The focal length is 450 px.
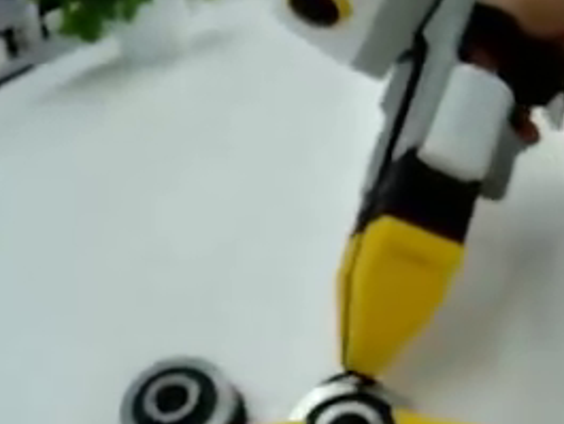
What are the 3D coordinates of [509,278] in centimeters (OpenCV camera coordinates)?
(10.4, 3.1, 18.7)

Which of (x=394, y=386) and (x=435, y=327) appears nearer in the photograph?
(x=394, y=386)

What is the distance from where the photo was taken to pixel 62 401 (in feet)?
0.555

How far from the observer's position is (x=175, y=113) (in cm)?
46.2

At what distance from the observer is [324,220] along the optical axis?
251mm

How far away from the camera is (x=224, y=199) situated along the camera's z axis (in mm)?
289

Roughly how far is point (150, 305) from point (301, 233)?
3.50 inches

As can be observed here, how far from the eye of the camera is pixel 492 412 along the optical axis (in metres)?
0.134

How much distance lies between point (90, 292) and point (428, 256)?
18.5cm

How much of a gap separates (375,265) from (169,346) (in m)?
0.110

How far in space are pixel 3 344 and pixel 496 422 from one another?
23.7cm

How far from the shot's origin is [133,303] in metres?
0.219

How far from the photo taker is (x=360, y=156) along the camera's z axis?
0.309 meters

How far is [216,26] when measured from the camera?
98.6 centimetres

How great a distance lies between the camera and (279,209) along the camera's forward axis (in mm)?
269

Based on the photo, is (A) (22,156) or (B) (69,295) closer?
(B) (69,295)

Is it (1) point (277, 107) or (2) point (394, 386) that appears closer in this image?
(2) point (394, 386)

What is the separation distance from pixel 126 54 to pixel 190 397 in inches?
29.85

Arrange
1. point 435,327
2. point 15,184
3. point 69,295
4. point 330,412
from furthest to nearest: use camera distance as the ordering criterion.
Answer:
point 15,184 > point 69,295 > point 435,327 > point 330,412

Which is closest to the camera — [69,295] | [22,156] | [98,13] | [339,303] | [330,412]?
[330,412]

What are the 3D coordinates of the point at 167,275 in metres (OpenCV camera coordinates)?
(-0.061, 0.033, 0.232)

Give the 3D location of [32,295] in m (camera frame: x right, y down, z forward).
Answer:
(-0.149, 0.048, 0.236)

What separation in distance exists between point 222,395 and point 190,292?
0.271 ft
